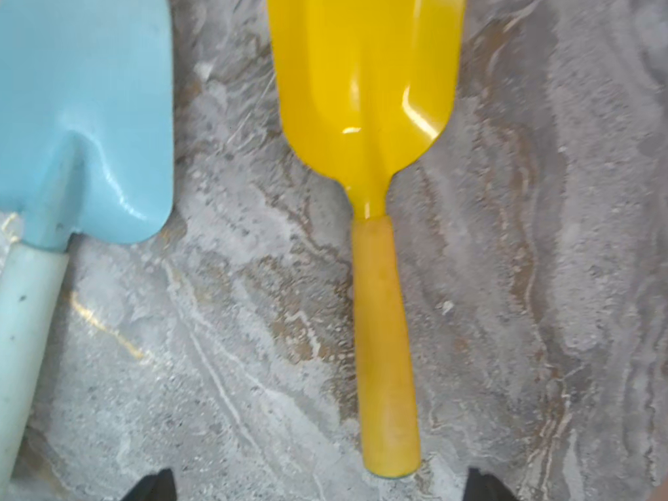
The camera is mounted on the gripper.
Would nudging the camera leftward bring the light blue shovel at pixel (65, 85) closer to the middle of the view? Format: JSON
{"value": "yes"}

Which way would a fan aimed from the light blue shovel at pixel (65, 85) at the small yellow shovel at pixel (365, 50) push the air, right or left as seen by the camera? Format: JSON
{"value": "right"}

